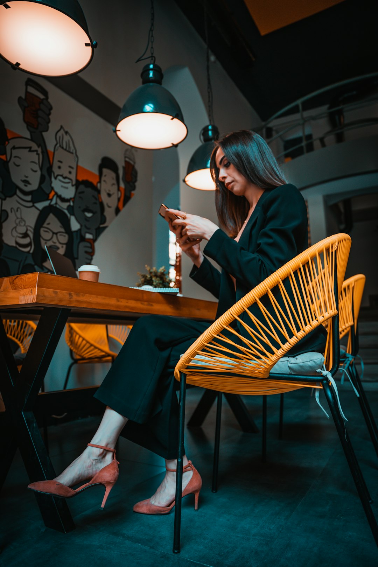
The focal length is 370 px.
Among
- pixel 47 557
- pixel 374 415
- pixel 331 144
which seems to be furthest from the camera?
pixel 331 144

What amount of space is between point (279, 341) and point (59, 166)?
317cm

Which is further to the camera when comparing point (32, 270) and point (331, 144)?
point (331, 144)

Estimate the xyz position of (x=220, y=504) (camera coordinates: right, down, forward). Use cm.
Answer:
(10, 69, 116)

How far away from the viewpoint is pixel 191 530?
1000mm

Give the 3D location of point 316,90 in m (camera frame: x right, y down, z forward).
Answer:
(2.31, -3.49, 6.77)

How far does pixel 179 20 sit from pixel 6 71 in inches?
105

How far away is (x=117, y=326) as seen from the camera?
4.03m

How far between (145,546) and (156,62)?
15.3 ft

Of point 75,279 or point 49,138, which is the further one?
point 49,138

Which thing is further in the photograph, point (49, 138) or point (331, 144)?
point (331, 144)

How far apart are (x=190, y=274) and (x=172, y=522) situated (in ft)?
2.54

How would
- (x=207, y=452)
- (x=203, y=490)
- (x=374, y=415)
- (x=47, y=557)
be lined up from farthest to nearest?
1. (x=374, y=415)
2. (x=207, y=452)
3. (x=203, y=490)
4. (x=47, y=557)

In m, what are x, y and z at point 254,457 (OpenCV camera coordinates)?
(0.29, 0.77, 1.65)

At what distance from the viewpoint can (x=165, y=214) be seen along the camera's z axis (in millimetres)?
1145

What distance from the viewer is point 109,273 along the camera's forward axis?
155 inches

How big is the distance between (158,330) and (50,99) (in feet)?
10.4

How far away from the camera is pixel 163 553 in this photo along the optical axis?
88 cm

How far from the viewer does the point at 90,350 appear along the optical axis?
3062mm

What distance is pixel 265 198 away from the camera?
44.3 inches

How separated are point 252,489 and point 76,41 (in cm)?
201

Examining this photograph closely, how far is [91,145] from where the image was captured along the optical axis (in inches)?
151

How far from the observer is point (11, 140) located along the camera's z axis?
118 inches
